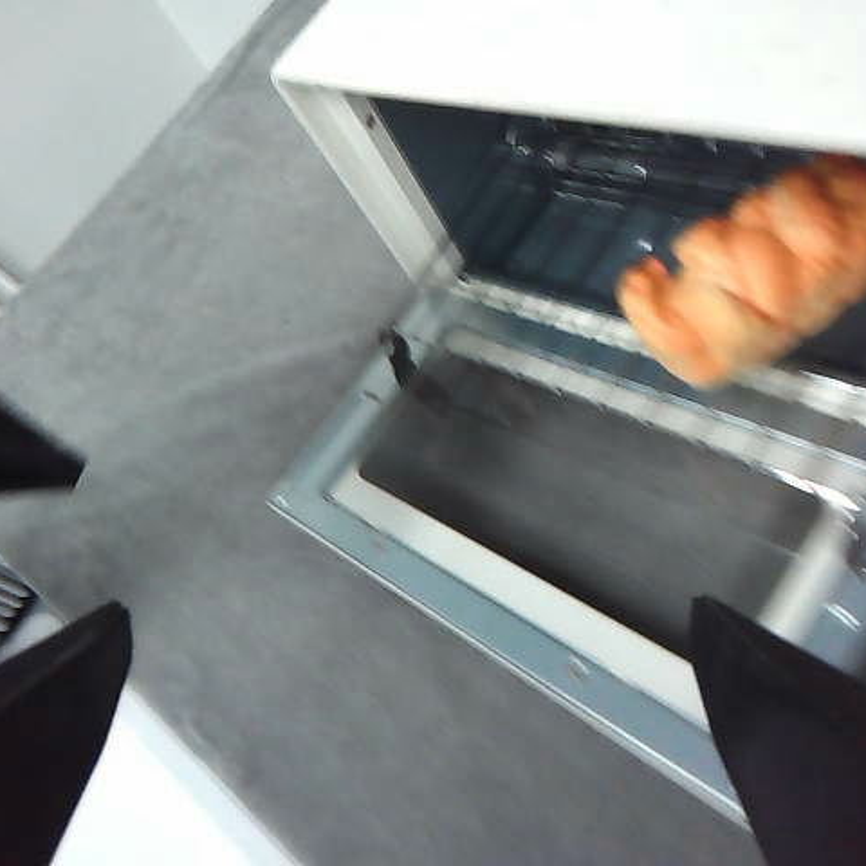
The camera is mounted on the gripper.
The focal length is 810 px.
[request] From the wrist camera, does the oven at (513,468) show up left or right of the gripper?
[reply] right
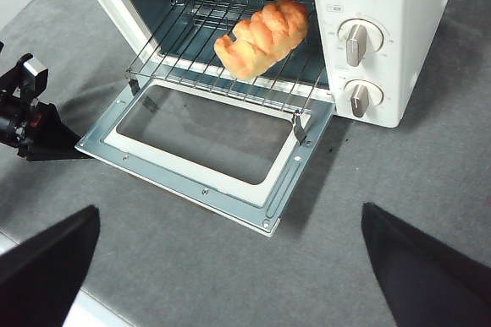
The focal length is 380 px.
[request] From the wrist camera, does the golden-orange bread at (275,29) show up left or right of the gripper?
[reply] right
